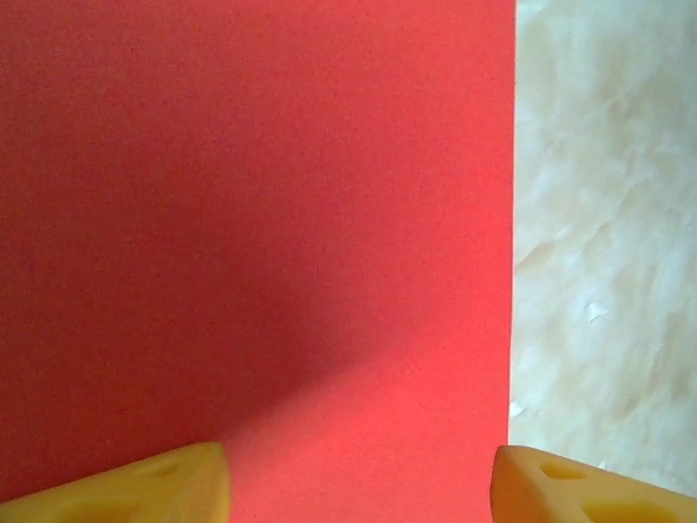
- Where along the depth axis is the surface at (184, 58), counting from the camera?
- Roughly 3.1 in from the viewpoint.
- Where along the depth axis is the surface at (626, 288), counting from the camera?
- Roughly 7.8 in from the viewpoint.
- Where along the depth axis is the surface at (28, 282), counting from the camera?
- Roughly 2.8 in from the viewpoint.
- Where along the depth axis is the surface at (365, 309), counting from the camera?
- Roughly 4.3 in from the viewpoint.
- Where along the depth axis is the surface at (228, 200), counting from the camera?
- Roughly 3.4 in from the viewpoint.
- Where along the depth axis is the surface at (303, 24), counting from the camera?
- Roughly 3.6 in from the viewpoint.
